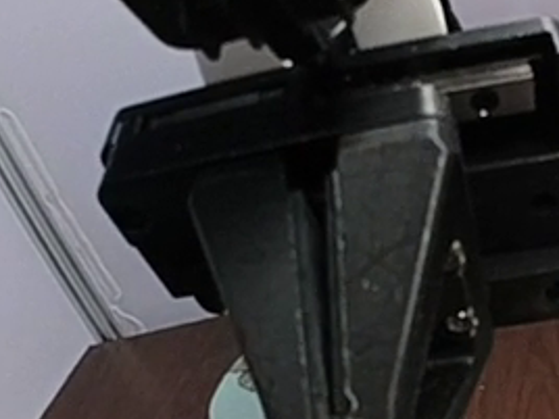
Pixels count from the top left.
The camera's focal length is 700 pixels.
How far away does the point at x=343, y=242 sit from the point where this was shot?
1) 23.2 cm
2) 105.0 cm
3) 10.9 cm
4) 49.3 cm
3
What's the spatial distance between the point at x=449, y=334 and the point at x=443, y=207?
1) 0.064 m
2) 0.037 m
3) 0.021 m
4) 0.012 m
2
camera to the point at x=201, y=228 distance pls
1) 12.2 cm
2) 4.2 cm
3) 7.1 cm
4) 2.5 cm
1
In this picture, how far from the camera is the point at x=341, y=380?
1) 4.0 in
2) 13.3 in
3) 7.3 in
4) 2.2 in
1
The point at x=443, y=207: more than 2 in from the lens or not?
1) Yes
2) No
1
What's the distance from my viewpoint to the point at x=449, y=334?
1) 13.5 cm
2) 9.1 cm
1
